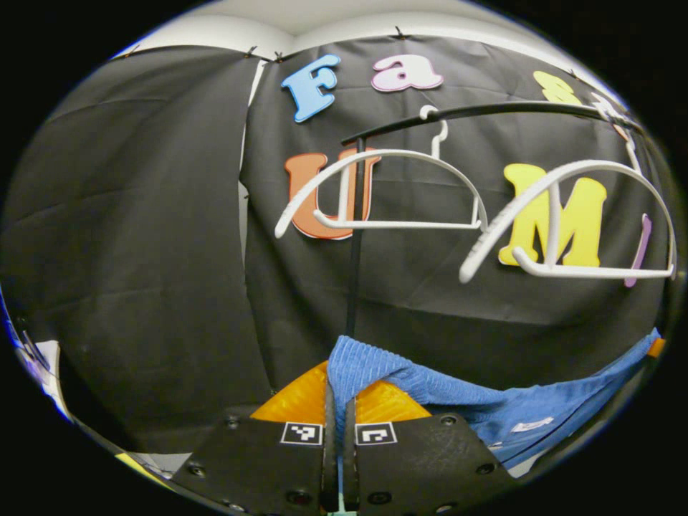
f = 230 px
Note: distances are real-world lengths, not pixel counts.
Going straight from pixel x=468, y=360 to pixel x=276, y=273 covers 63.8 cm.
Going straight from pixel x=456, y=357 to pixel x=178, y=196 covers 88.3 cm.
Going straight from pixel x=474, y=165 to pixel x=473, y=178 covers 3.7 cm.
Of pixel x=474, y=165 and pixel x=276, y=273, the camera is closer to pixel x=474, y=165.
The image puts pixel x=178, y=196 at a depth of 47.9 cm.
The estimated depth of pixel x=464, y=249 from the camera is 44.3 cm.
Measured from the camera, the closer of pixel x=473, y=178 and pixel x=456, y=357 is pixel x=473, y=178.
Pixel x=468, y=360 has a depth from the camera of 47.8 cm.
